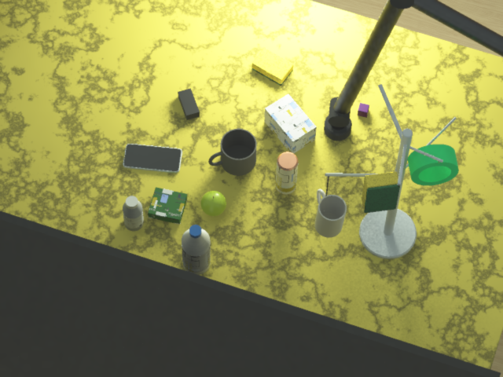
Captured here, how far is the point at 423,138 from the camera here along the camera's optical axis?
4.310 m

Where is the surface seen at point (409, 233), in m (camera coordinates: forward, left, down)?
(4.162, -0.398, 0.114)

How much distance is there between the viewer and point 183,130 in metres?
4.309

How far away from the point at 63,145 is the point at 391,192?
0.975 m

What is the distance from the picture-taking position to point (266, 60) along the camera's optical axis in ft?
14.375

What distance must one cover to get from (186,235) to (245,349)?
1.097 ft

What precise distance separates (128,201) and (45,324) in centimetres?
38.5

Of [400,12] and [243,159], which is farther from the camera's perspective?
[243,159]

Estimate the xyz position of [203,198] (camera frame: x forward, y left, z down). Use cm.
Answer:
(416.0, 11.9, 2.5)

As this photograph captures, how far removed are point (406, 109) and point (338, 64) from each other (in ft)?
0.733

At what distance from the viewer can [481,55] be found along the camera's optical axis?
14.549ft

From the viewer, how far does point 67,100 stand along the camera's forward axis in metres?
4.346

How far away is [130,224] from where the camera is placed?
13.570ft

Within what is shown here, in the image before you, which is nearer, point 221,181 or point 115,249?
point 115,249

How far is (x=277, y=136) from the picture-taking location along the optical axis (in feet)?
14.098

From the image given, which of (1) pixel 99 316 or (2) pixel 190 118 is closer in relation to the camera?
(1) pixel 99 316

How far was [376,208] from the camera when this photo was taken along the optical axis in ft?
12.485
